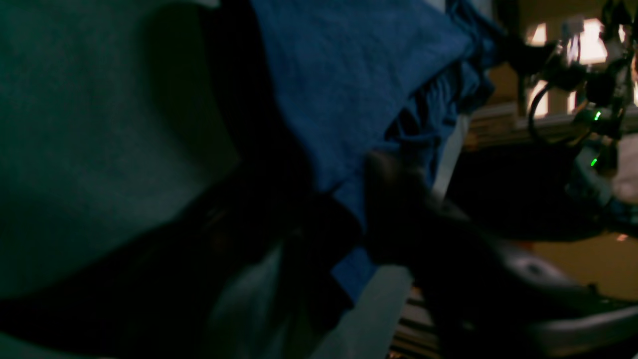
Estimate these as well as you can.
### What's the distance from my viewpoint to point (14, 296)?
6.5 cm.

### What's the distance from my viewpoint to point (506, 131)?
78.7 cm.

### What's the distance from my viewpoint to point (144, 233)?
8.8 cm.

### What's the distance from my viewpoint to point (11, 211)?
6.6 cm.

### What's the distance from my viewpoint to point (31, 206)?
6.9 cm.

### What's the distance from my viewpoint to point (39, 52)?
7.0 cm.

